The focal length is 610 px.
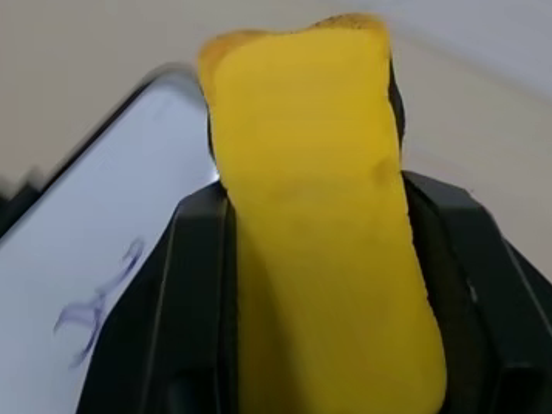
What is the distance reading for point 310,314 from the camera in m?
0.078

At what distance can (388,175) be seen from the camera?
0.084 meters

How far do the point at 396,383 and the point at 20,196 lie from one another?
0.182 m

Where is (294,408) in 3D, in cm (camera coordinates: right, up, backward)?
(0.2, -2.4, -7.7)

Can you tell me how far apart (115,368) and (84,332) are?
0.137 metres

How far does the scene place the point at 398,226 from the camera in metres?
0.081

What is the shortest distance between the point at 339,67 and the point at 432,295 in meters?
0.036

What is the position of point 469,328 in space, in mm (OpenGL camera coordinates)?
(21, -13, -70)

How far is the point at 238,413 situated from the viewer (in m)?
0.074

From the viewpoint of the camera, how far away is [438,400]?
0.075 m

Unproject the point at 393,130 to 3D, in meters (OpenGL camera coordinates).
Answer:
(0.017, 0.011, -0.088)

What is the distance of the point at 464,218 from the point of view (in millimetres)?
80

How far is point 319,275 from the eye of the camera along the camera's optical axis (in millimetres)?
79

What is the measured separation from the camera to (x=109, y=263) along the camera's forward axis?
0.201 metres

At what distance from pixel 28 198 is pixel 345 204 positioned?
0.557ft

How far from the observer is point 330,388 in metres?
0.076
